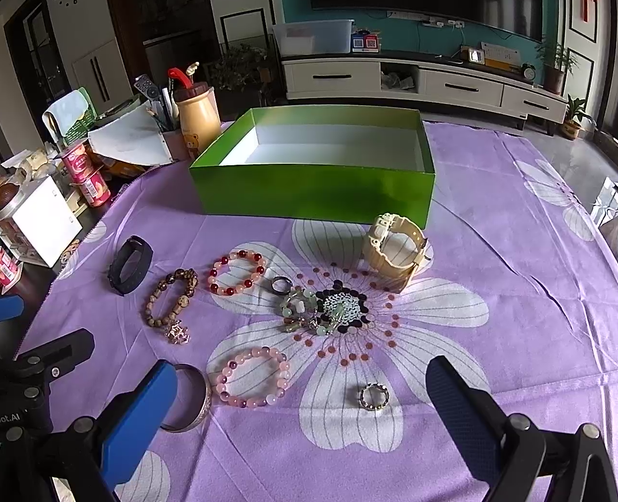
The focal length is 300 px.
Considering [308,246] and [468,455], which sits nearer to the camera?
[468,455]

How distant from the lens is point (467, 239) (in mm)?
301

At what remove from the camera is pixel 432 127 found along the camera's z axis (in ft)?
1.73

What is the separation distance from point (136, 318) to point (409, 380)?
26.5 cm

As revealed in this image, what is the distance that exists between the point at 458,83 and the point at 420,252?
1.85 metres

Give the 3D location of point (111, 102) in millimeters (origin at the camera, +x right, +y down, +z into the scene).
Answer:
(-1832, -1455, 2092)

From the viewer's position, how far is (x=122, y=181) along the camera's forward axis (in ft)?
1.64

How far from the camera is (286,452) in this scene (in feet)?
0.56

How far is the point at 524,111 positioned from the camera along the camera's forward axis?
4.908ft

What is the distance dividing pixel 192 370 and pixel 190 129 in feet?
1.31

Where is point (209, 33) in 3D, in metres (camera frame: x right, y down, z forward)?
(-1.201, -2.739, 2.816)

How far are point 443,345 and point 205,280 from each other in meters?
0.24

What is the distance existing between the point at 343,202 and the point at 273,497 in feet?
0.92

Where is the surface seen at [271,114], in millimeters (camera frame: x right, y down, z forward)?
(-61, -229, 459)

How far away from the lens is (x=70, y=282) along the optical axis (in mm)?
314

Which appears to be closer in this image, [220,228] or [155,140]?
[220,228]

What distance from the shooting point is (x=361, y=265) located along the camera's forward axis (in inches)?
11.37

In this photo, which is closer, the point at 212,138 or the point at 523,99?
the point at 212,138

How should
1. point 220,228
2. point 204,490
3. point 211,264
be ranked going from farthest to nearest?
point 220,228 → point 211,264 → point 204,490

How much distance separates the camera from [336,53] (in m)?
1.55

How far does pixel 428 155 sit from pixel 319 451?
1.001ft

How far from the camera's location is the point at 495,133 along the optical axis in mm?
518

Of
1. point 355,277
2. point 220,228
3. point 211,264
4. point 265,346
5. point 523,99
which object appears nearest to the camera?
point 265,346
